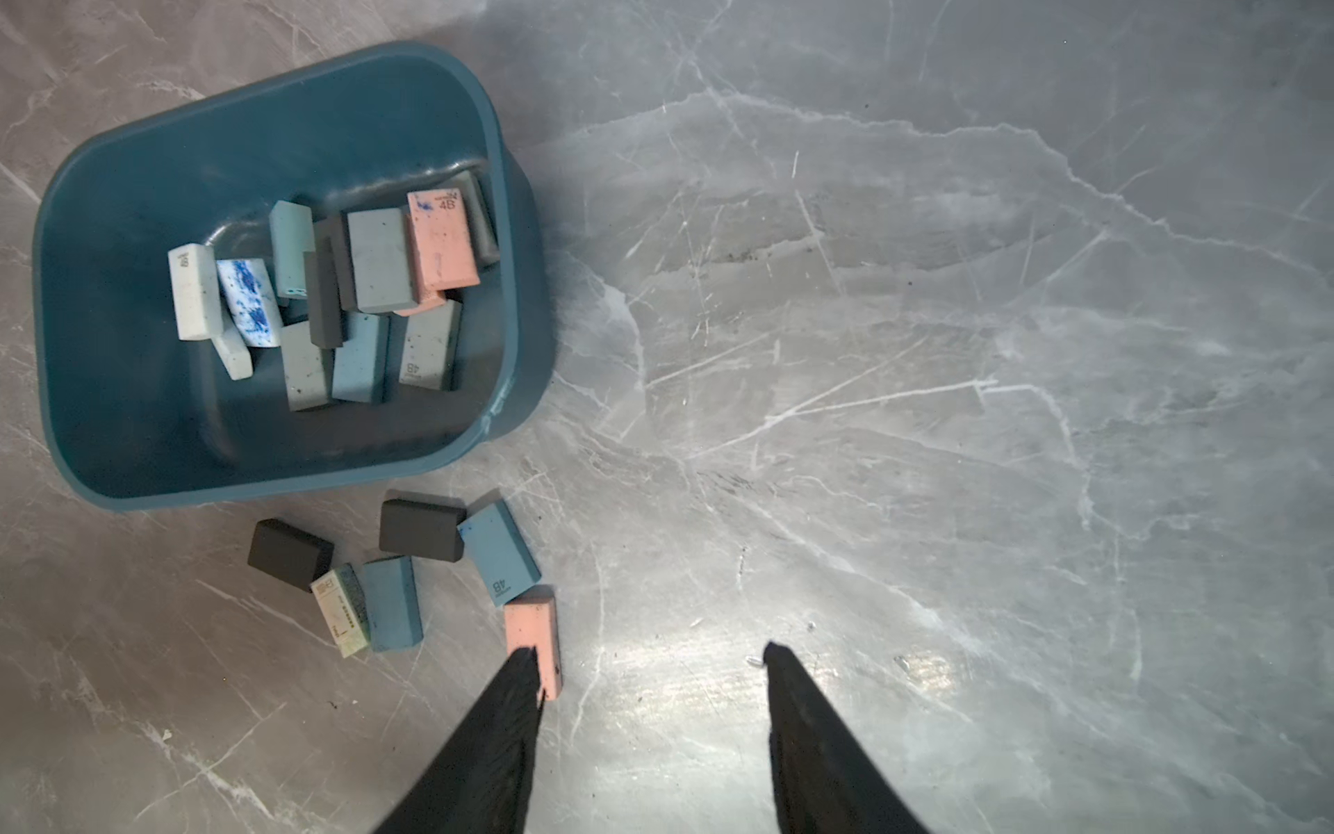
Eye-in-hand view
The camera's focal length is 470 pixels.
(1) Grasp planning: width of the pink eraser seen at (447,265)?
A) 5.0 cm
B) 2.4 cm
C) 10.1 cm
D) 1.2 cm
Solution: B
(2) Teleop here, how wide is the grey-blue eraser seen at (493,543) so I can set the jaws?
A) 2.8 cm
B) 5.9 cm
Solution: A
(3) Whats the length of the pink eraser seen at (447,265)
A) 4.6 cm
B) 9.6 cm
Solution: A
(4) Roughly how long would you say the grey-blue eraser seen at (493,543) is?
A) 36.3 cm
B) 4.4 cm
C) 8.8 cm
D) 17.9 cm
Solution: B
